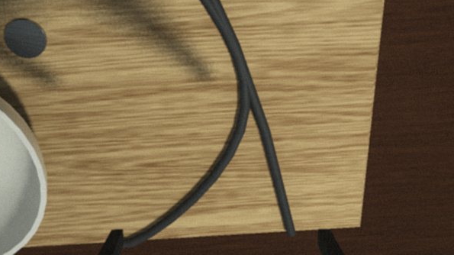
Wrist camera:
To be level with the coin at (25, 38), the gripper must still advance three inches.
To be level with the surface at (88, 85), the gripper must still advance four inches.
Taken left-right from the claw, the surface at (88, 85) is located three inches left.
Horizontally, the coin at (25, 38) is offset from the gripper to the left.
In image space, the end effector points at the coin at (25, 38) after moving up.
